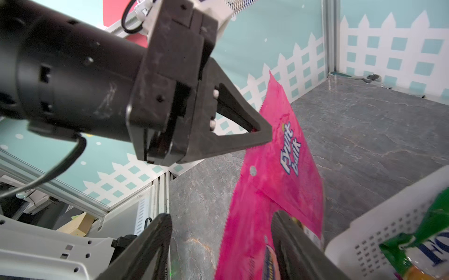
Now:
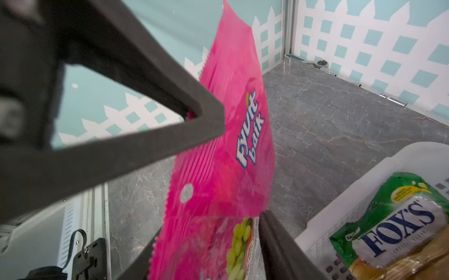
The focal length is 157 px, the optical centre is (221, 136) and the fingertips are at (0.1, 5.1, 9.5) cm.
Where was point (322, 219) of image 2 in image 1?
[368, 221]
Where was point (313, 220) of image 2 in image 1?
[356, 220]
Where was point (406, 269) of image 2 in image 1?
out of view
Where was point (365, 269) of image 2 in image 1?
[421, 277]
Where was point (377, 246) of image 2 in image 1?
[435, 255]
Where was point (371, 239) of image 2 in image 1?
[428, 247]
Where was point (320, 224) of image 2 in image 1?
[366, 226]
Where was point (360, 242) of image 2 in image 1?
[415, 250]
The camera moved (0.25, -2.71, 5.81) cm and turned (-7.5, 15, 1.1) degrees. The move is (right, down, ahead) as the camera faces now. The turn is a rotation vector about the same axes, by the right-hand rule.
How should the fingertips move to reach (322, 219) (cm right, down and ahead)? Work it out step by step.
Same point in image 1: (368, 221)
Lens distortion: small
With the camera's turn undone = (368, 221) rotated by (7.5, -15, -1.1) degrees = (301, 183)
Shift in y = 183 - 219 = -36 px
Pixels from centre = 183 - 136 = 47 px
Depth = (focal length * move down - pixels from centre * move ahead) / shift = (157 * (-2.71) - 47 * 5.81) / (-36) = (-425.47 - 273.07) / (-36) = -698.54 / (-36) = 19.4 cm
Right of the camera ≈ 12.5 cm
Down from the camera ≈ 9.7 cm
Offset = (right, down, depth) - fingertips = (12.5, 9.7, 19.4) - (0.1, 5.1, 9.5) = (12.4, 4.6, 9.9) cm
Between the fingers? no
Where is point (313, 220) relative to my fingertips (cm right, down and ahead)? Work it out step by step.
Same point in image 1: (356, 220)
Lens distortion: small
With the camera's turn undone = (356, 220) rotated by (7.5, -15, -1.1) degrees = (293, 183)
Shift in y = 183 - 220 = -37 px
Pixels from centre = 183 - 136 = 47 px
Depth = (focal length * move down - pixels from centre * move ahead) / shift = (157 * (-2.71) - 47 * 5.81) / (-37) = (-425.47 - 273.07) / (-37) = -698.54 / (-37) = 18.9 cm
Right of the camera ≈ 11.1 cm
Down from the camera ≈ 9.5 cm
Offset = (right, down, depth) - fingertips = (11.1, 9.5, 18.9) - (0.1, 5.1, 9.5) = (11.0, 4.4, 9.4) cm
Between the fingers? no
